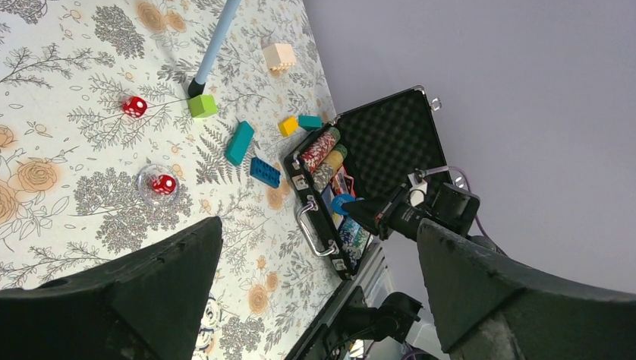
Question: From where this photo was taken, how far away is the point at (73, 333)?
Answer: 61 mm.

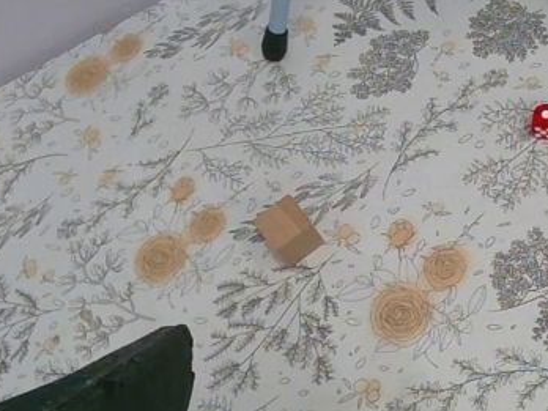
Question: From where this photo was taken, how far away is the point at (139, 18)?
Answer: 632 mm.

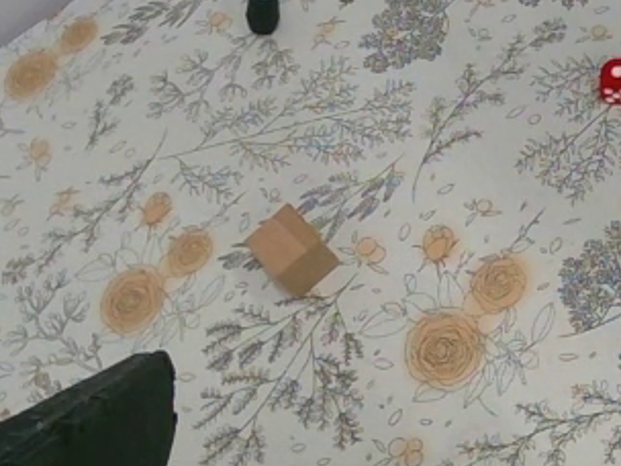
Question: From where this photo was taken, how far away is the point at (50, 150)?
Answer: 579 mm.

